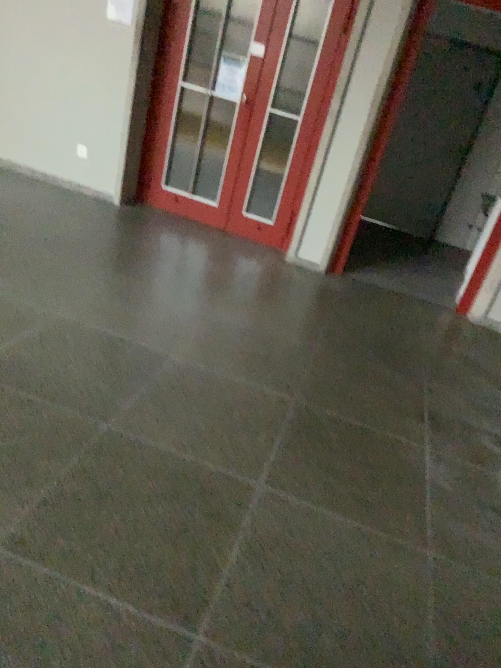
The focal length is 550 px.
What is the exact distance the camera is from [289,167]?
4594 mm

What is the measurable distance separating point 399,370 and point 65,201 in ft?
9.95

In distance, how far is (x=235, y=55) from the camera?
14.5 ft

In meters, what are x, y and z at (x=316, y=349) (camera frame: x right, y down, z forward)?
(0.40, 0.14, 3.35)

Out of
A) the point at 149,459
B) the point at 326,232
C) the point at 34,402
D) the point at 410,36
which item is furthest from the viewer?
the point at 326,232

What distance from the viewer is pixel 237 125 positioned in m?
4.59

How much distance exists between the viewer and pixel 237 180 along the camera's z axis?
475 centimetres

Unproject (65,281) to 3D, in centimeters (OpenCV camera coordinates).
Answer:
(-112, -27, 336)

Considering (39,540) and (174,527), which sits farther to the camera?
(174,527)

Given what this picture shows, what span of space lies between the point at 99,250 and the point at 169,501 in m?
2.36

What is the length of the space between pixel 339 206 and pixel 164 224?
1497 millimetres

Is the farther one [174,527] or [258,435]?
[258,435]

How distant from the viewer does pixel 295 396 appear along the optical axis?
282 cm

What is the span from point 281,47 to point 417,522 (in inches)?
144

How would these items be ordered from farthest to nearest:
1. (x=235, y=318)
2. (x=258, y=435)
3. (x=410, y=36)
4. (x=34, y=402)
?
(x=410, y=36) > (x=235, y=318) > (x=258, y=435) > (x=34, y=402)

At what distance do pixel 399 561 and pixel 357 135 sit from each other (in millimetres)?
3128

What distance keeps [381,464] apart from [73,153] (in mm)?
3804

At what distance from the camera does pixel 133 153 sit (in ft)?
15.4

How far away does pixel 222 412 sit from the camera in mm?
2549

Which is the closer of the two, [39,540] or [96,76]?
[39,540]

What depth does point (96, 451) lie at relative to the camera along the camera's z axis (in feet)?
7.00

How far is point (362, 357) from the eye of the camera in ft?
11.2

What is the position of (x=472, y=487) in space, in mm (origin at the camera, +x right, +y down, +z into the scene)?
(1003, 726, 2488)
